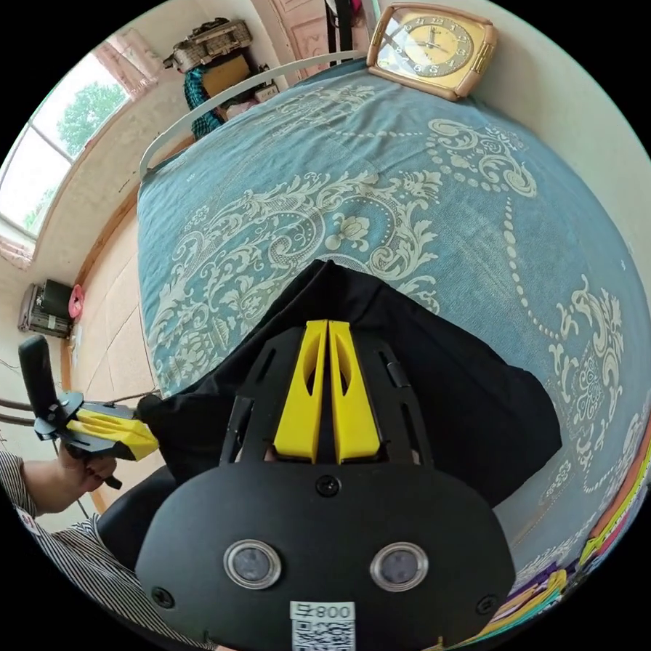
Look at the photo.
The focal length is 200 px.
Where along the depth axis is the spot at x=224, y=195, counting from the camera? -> approx. 291 mm
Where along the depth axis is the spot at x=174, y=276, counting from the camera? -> approx. 272 mm
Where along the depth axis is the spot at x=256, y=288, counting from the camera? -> approx. 236 mm
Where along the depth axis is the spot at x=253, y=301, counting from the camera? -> approx. 233 mm
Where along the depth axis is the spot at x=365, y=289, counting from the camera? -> approx. 197 mm
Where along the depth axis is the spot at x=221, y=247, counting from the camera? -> approx. 263 mm
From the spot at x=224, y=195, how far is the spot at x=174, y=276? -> approx. 165 mm
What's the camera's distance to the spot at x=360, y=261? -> approx. 219 mm
